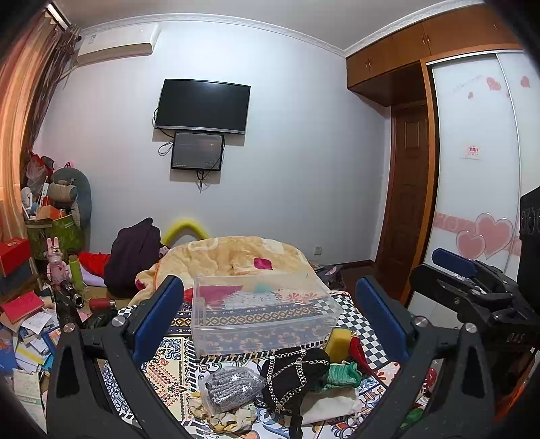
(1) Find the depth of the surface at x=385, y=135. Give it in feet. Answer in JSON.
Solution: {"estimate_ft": 7.0}
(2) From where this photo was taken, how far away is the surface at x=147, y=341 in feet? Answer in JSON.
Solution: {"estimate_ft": 0.2}
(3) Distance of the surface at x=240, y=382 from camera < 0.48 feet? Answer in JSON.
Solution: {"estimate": false}
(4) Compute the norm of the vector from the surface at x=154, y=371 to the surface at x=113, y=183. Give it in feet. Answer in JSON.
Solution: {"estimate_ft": 5.4}
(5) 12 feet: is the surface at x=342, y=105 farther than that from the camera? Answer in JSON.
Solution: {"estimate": false}
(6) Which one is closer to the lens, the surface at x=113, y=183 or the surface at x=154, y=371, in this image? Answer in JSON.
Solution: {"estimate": "surface at x=154, y=371"}
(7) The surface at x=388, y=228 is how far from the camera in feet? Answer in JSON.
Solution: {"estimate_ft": 7.1}
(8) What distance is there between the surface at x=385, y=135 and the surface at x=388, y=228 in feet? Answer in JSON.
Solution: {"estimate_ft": 3.8}
